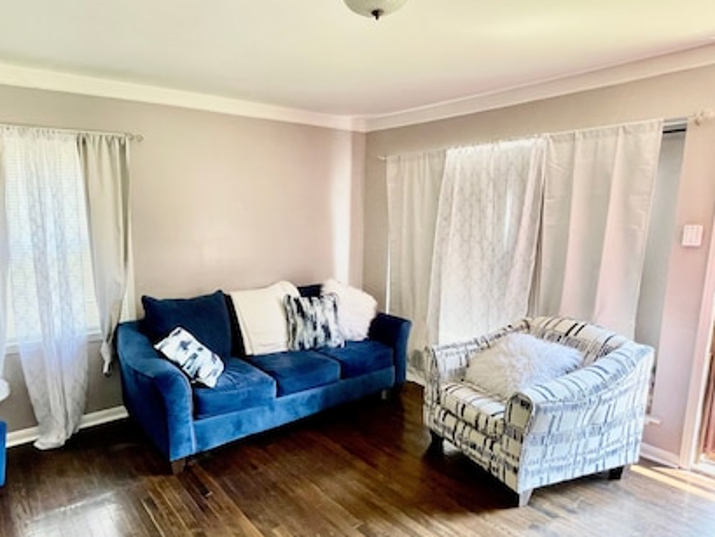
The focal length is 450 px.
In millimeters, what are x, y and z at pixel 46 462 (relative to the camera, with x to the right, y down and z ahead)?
(-1955, 1219, 2468)

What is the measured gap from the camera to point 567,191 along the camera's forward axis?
132 inches

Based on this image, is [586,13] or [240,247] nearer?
[586,13]

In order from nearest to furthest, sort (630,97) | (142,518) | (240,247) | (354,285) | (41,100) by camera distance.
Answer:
(142,518) → (41,100) → (630,97) → (240,247) → (354,285)

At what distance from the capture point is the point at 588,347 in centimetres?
296

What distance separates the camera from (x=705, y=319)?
295 centimetres

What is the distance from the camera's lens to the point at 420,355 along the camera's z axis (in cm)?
423

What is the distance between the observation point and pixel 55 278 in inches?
103

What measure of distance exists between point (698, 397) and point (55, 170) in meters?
4.14

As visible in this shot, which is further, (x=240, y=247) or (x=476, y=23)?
(x=240, y=247)

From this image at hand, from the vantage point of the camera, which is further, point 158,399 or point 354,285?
point 354,285

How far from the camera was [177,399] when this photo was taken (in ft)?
7.81

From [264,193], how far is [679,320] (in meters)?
2.96

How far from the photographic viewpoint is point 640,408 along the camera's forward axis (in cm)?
286

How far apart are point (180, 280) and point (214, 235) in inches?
18.1

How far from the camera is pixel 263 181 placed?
150 inches

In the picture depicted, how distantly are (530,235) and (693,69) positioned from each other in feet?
4.01

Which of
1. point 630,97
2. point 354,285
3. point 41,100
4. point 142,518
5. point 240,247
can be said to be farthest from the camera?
point 354,285

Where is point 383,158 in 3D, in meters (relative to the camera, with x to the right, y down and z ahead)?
(0.19, -1.04, 4.40)

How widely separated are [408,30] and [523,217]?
1.68m

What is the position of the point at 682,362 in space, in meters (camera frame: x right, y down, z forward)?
(1.87, 0.57, 3.04)

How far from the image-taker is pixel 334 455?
2887 millimetres

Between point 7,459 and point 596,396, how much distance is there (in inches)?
137
